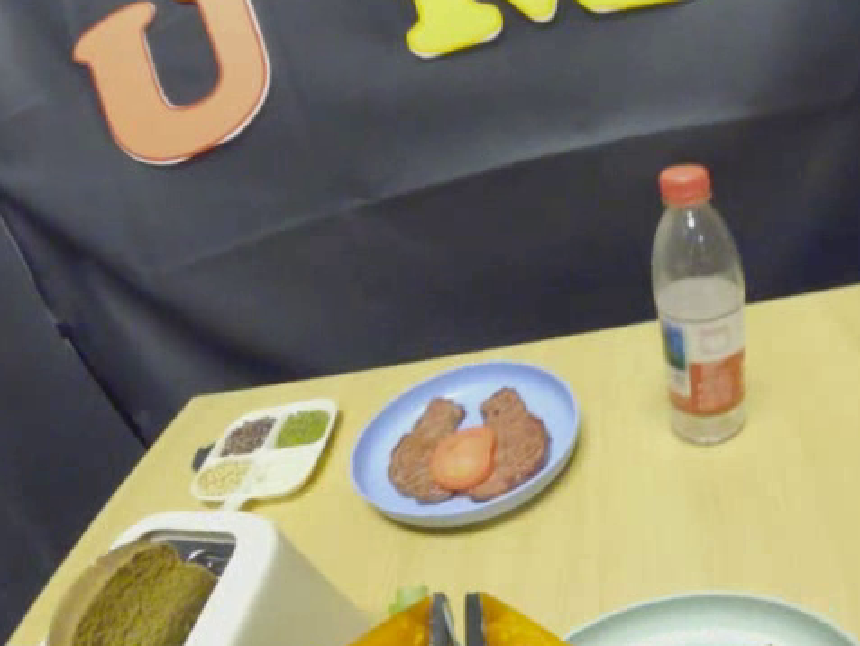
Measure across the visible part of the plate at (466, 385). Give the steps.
Physical span ~ 21.2 cm
Edges: (360, 494), (574, 397)
Span in pixels = sqrt((574 - 360)**2 + (494 - 397)**2) = 235 px
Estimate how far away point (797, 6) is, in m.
0.49
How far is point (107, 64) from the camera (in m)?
0.63
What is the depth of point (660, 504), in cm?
40.0
